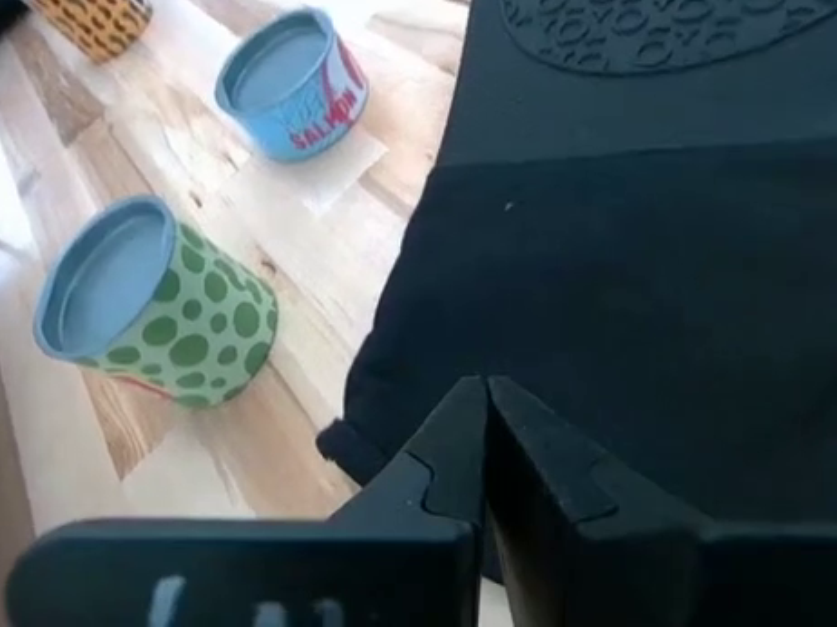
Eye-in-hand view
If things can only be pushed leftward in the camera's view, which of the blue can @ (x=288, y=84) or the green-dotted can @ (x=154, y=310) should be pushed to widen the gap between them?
the green-dotted can

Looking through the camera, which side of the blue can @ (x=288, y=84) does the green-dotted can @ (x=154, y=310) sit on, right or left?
left

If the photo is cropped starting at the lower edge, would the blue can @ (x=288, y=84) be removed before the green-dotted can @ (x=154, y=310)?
no

